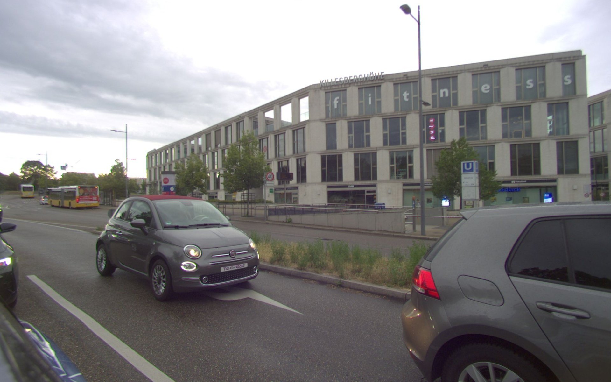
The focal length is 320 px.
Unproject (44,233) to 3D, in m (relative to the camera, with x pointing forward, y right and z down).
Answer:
(13.48, -10.87, 1.80)

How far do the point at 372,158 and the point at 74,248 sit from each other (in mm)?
33905

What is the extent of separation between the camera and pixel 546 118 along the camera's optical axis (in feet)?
109

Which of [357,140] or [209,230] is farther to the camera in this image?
[357,140]

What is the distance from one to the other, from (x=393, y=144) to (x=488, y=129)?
10.1 meters

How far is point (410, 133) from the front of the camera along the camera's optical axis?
37153 millimetres

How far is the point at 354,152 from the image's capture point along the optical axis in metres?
39.0

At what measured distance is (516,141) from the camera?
111ft

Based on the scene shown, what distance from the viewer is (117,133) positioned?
128ft

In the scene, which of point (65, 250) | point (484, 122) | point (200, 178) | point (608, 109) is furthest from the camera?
point (608, 109)

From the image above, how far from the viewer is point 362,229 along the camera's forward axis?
53.7 ft

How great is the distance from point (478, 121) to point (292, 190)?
23.6 metres

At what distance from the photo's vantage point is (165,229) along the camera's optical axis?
4749 mm

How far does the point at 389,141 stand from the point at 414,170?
4.57 metres

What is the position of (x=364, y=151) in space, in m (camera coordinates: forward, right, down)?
(38.79, 7.79, -4.55)

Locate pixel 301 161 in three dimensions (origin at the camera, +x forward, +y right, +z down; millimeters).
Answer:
(43228, 143, -3725)

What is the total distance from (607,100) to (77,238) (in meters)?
63.7

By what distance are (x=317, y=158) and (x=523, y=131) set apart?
27664mm

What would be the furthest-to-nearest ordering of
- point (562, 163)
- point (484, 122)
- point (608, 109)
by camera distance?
point (608, 109) → point (484, 122) → point (562, 163)

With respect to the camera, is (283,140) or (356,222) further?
(283,140)

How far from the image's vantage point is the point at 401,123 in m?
38.1

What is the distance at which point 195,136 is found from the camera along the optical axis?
226ft

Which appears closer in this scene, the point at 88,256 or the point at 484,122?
the point at 88,256
